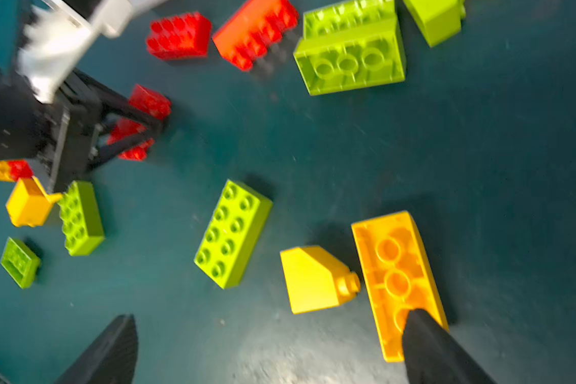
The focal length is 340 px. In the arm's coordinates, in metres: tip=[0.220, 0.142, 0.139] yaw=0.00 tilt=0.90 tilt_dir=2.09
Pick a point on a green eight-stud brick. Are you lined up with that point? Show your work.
Green eight-stud brick: pixel (232, 233)
Spot straight below the gripper: (372, 303)
Gap right in the picture ≈ -0.095 m
Gap up in the picture ≈ 0.037 m
Picture right, in the arm's axes = (cos(yaw), sin(yaw)) = (cos(0.00), sin(0.00)) = (1.000, 0.000)
Picture up, in the arm's axes = (-sin(yaw), cos(yaw)) = (0.000, 1.000)
Move = gap right × picture right + gap up × picture up = -0.095 × (1.000, 0.000) + 0.037 × (0.000, 1.000) = (-0.095, 0.037) m
New position = tip + move = (0.220, 0.142) + (-0.095, 0.037) = (0.125, 0.179) m
Length of the move = √((-0.095)² + 0.037²) = 0.102 m
Lined up (within 0.02 m)? 0.102 ≥ 0.02, so no
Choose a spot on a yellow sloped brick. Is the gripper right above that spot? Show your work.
Yellow sloped brick: pixel (316, 281)
Spot straight below the gripper: (372, 303)
Gap right in the picture ≈ -0.028 m
Gap up in the picture ≈ 0.010 m
Picture right, in the arm's axes = (cos(yaw), sin(yaw)) = (cos(0.00), sin(0.00)) = (1.000, 0.000)
Picture up, in the arm's axes = (-sin(yaw), cos(yaw)) = (0.000, 1.000)
Move = gap right × picture right + gap up × picture up = -0.028 × (1.000, 0.000) + 0.010 × (0.000, 1.000) = (-0.028, 0.010) m
New position = tip + move = (0.220, 0.142) + (-0.028, 0.010) = (0.192, 0.152) m
Length of the move = √((-0.028)² + 0.010²) = 0.030 m
Lined up (within 0.02 m)? 0.030 ≥ 0.02, so no
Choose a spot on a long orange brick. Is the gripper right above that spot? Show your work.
Long orange brick: pixel (392, 273)
Spot straight below the gripper: (372, 303)
Gap right in the picture ≈ 0.011 m
Gap up in the picture ≈ 0.015 m
Picture right, in the arm's axes = (cos(yaw), sin(yaw)) = (cos(0.00), sin(0.00)) = (1.000, 0.000)
Picture up, in the arm's axes = (-sin(yaw), cos(yaw)) = (0.000, 1.000)
Move = gap right × picture right + gap up × picture up = 0.011 × (1.000, 0.000) + 0.015 × (0.000, 1.000) = (0.011, 0.015) m
New position = tip + move = (0.220, 0.142) + (0.011, 0.015) = (0.231, 0.157) m
Length of the move = √(0.011² + 0.015²) = 0.019 m
Lined up (within 0.02 m)? 0.019 < 0.02, so yes
